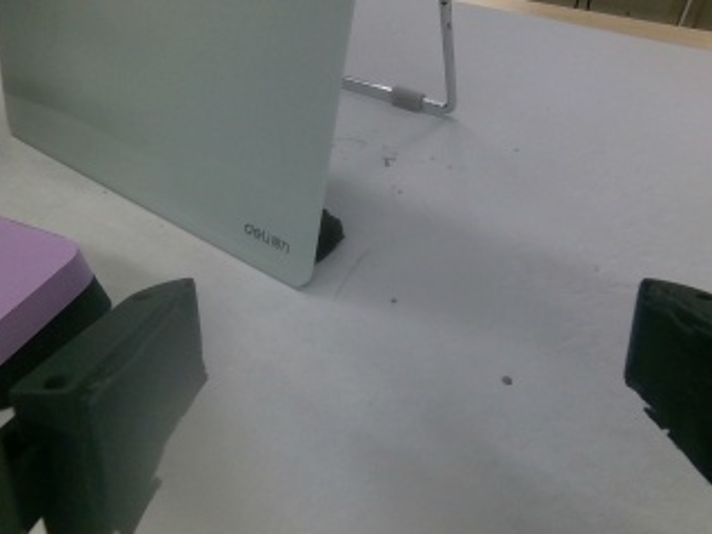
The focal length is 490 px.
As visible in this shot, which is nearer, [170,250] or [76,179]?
[170,250]

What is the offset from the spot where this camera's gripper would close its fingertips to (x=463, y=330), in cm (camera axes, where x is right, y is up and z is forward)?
(2.4, -1.5, 4.7)

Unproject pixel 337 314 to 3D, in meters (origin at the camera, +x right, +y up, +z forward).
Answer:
(-0.006, -0.016, 0.167)

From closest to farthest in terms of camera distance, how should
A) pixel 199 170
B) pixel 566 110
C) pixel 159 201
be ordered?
pixel 199 170
pixel 159 201
pixel 566 110

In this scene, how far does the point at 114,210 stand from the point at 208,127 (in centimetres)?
7.0

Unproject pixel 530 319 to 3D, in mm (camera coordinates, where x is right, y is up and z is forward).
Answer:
(59, -18, 161)

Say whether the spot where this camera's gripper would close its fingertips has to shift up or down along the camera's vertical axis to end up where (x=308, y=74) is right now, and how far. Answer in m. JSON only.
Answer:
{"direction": "up", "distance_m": 0.065}

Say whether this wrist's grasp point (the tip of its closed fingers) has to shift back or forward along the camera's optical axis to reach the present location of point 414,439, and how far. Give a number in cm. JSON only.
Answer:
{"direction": "forward", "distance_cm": 2.1}

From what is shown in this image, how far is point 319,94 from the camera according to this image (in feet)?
0.480

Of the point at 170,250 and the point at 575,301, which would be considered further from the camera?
the point at 170,250

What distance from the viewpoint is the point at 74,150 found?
0.234 metres

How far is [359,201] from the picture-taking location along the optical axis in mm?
212

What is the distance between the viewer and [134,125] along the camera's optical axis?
0.201 m

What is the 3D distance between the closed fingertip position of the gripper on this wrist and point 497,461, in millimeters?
55

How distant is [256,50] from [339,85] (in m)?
0.033

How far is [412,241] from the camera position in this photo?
0.192 metres

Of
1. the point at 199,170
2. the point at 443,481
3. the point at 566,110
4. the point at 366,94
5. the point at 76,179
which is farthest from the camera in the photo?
the point at 366,94

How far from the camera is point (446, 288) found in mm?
173

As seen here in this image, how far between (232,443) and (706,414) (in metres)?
0.111

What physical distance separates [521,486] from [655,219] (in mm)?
132

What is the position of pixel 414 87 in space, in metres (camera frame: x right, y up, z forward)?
(0.036, 0.107, 0.288)

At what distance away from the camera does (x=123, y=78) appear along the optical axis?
0.643 feet

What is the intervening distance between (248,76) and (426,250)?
8.9 centimetres

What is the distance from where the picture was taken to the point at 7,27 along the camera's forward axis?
236 mm

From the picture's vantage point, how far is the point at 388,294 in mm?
172

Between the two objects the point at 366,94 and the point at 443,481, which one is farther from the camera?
the point at 366,94
